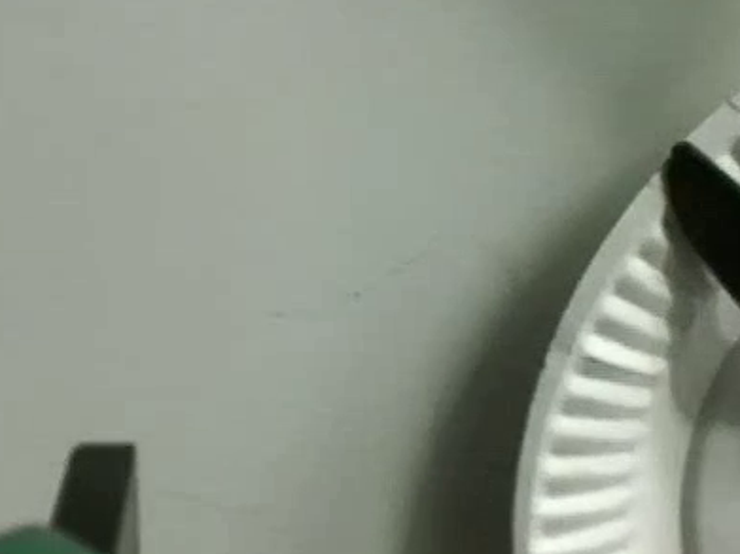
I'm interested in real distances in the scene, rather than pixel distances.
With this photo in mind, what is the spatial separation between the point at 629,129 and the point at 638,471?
74 millimetres

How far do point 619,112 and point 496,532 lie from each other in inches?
3.83

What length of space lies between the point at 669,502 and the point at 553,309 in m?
0.050

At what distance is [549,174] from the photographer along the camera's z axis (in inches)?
12.07

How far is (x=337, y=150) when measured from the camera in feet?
0.991

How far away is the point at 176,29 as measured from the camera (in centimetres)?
29.7

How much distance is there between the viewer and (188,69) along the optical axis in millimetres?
298

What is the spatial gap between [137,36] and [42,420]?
0.087 m

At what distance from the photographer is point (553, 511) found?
29.7 cm

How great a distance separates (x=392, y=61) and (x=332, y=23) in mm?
15

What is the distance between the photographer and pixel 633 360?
0.980 feet

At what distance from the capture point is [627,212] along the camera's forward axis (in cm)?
30.2

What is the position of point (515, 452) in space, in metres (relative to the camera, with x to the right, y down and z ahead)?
(0.032, 0.039, 0.314)

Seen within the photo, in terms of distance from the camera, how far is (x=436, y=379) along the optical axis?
12.20 inches

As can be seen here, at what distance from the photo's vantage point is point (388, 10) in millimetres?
301

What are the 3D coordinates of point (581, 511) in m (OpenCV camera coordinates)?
(0.045, 0.050, 0.302)

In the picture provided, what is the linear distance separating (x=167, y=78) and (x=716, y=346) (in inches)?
5.21

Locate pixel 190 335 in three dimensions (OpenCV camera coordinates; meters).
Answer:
(-0.040, 0.013, 0.303)
